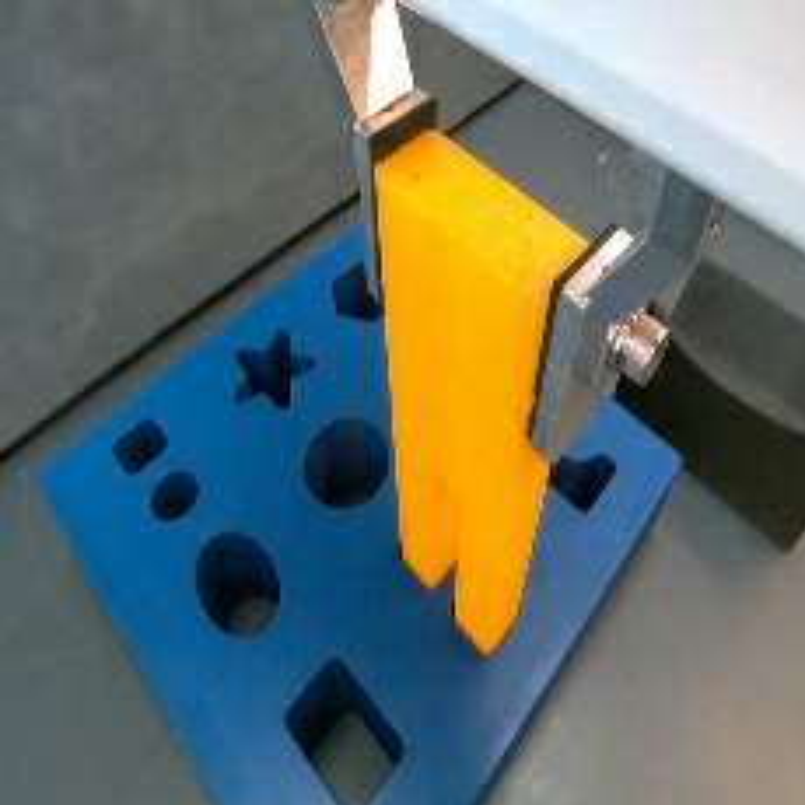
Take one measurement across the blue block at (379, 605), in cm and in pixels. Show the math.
Real size ≈ 23.6 cm
Opposite edges: (102, 423), (537, 710)
Apparent size = √((537 - 102)² + (710 - 423)²) = 521 px
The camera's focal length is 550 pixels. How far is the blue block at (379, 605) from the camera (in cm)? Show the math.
Depth = focal length × real size / apparent size = 550 × 23.6 / 521 = 24.9 cm
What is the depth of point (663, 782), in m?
0.248
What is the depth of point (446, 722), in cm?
21.2
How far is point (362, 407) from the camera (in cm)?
28.6
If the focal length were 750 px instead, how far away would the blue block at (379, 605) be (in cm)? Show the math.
Depth = focal length × real size / apparent size = 750 × 23.6 / 521 = 34.0 cm
